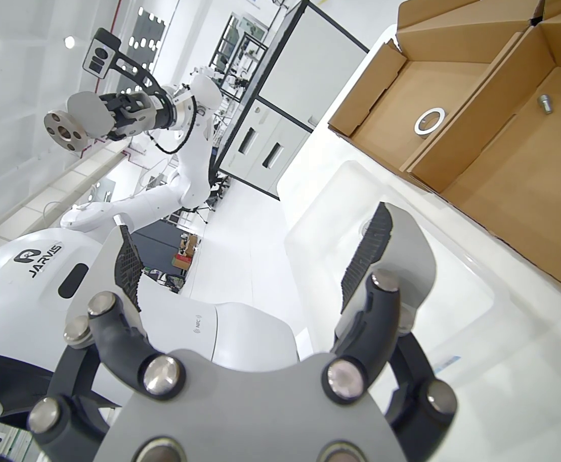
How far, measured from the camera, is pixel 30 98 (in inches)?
141.47

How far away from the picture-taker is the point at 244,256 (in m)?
3.167

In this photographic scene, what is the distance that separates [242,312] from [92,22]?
6.587m

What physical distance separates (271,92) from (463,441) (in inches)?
39.98

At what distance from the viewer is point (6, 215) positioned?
165.89 inches

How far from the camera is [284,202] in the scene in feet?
2.716

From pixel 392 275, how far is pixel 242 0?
6.917 meters

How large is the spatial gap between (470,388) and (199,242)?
562.0 centimetres

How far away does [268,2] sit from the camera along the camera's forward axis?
4.709 m

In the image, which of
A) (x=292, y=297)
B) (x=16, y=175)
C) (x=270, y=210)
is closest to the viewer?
(x=292, y=297)

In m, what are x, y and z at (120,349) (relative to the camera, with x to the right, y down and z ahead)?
(-0.043, 0.032, 0.062)

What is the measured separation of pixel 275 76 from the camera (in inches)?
34.42

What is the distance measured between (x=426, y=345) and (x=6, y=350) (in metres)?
0.516

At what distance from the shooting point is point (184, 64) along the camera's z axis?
204.82 inches

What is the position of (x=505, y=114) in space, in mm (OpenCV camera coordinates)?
(279, -143, 295)

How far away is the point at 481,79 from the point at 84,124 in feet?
1.631

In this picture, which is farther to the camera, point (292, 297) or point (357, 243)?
point (292, 297)

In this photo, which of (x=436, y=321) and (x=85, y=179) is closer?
(x=436, y=321)

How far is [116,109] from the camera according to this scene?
0.296 meters

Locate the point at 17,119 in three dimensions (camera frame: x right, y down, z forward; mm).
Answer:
(-4701, -1974, 3525)

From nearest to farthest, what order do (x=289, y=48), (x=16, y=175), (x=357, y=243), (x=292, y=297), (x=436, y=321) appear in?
1. (x=436, y=321)
2. (x=357, y=243)
3. (x=289, y=48)
4. (x=292, y=297)
5. (x=16, y=175)

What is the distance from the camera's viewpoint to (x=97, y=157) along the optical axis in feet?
17.807

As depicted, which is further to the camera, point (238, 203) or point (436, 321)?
point (238, 203)
